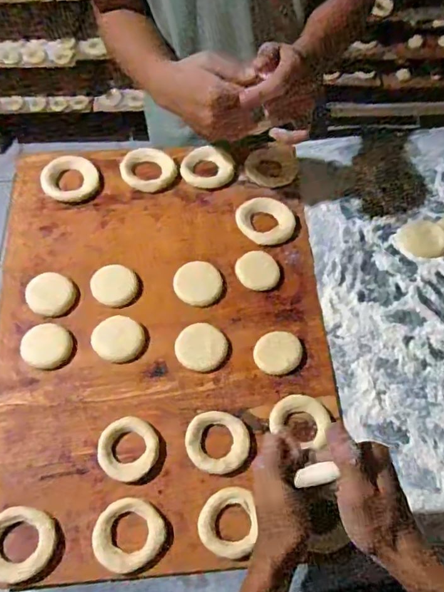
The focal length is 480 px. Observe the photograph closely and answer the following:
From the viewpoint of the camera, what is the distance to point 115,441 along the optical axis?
552mm

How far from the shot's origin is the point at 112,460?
0.542 metres

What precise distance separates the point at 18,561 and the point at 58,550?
1.59 inches

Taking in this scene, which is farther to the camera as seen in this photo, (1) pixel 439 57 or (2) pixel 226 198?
(1) pixel 439 57

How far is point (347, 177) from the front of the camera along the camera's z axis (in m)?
0.761

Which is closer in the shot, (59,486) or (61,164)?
(59,486)

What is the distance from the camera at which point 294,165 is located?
2.503ft

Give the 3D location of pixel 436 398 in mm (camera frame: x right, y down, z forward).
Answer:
(265, 128, 581)

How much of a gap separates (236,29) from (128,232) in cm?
32.7

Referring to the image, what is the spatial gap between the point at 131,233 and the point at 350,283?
31.8 centimetres

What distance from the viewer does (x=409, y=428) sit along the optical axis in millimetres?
564

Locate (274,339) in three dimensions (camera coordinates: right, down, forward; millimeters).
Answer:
(66, 55, 593)

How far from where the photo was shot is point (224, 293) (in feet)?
2.145

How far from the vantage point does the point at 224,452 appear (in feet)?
1.773

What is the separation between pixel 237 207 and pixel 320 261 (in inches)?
5.73

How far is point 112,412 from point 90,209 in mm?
312

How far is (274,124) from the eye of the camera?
606mm

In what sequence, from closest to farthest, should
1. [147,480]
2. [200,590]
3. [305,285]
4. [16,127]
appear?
[200,590], [147,480], [305,285], [16,127]

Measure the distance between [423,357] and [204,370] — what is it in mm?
282

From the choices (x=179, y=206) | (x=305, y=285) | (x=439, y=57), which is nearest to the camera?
(x=305, y=285)

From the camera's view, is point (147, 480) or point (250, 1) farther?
point (250, 1)

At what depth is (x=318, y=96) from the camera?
76.3 cm

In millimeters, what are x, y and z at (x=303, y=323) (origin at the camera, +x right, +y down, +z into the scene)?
(107, 37, 631)
